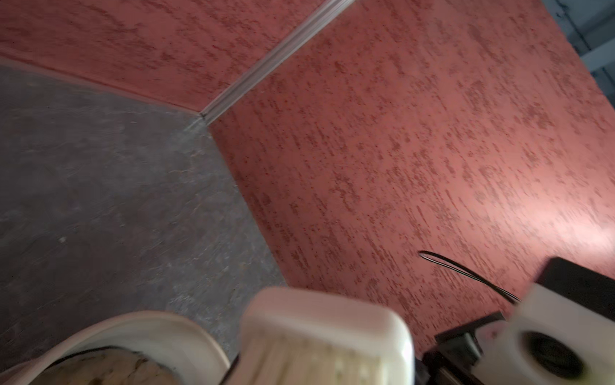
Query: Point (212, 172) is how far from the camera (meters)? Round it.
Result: 0.71 meters
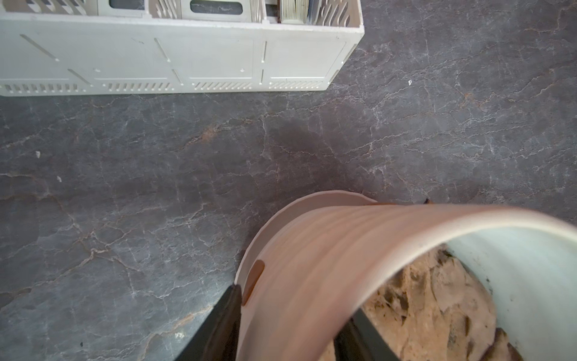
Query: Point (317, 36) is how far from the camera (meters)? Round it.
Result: 0.16 meters
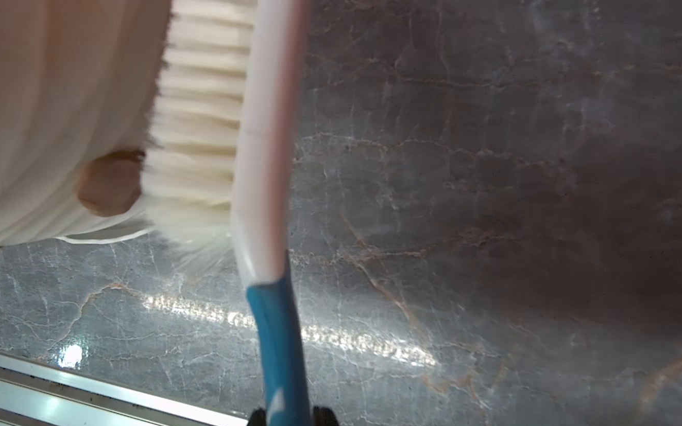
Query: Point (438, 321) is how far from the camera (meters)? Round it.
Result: 0.20 meters
